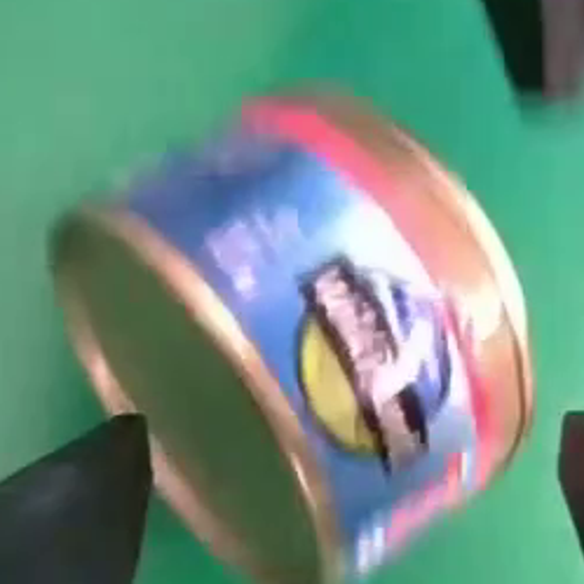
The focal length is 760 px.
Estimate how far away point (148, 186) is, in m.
0.11
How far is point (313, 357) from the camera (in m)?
0.10
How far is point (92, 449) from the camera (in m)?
0.09
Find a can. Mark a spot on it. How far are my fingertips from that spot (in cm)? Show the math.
Where the fingertips would meet: at (365, 443), depth ≈ 10.9 cm
Can: at (287, 284), depth ≈ 10.0 cm
Forward = object depth − fingertip depth = 10.0 − 10.9 = -0.9 cm
Right of the fingertips ≈ -1.1 cm
Down from the fingertips ≈ -2.2 cm
Distance = √(forward² + right² + down²) = √((-0.9)² + (-1.1)² + (-2.2)²) = 2.6 cm
